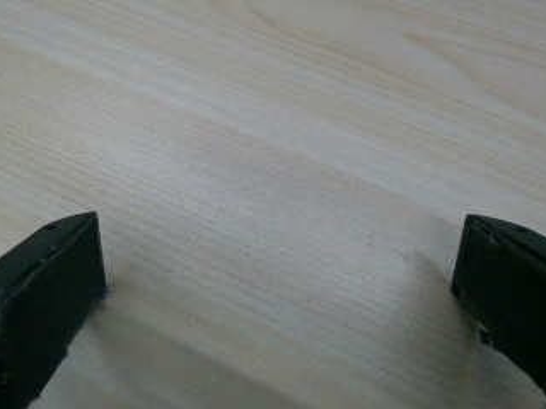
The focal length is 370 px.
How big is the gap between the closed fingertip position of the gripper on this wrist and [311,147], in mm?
30

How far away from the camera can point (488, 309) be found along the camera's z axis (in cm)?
8.1

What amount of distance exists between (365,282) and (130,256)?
6.5cm

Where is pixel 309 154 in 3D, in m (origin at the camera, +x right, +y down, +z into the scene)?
(0.011, -0.016, 0.119)

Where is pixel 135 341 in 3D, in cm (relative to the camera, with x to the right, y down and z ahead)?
(-3.4, 3.4, 9.0)

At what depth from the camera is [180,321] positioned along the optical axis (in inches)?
3.66

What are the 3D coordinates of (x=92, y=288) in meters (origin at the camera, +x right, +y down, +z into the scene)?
(-0.040, 0.019, 0.078)

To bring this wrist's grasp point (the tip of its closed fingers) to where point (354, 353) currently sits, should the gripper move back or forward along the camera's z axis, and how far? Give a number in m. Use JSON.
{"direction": "back", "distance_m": 0.019}

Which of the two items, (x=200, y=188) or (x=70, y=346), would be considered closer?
(x=70, y=346)

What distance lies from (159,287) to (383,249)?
0.062 m

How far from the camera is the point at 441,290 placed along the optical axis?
10.2 cm

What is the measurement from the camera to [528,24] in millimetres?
153

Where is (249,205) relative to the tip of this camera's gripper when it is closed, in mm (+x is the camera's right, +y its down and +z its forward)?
(-7, -8, -3)

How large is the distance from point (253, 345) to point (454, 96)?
0.108 metres

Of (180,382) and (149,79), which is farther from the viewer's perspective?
(149,79)

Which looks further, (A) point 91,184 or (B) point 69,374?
(A) point 91,184

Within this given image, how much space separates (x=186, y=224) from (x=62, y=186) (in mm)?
41

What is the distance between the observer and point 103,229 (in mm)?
102

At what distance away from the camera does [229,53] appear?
0.447ft

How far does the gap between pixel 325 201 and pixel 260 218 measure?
0.020 m

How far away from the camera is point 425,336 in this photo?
97mm

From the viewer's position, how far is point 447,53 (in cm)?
14.3

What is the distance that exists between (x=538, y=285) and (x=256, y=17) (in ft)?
0.421

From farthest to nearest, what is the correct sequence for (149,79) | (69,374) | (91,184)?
(149,79), (91,184), (69,374)

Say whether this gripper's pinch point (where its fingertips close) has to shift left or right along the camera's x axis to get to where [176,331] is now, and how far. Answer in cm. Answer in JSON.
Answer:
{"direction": "left", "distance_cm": 2.5}

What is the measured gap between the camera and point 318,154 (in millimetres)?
119

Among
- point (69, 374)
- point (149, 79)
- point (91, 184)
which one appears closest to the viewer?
point (69, 374)
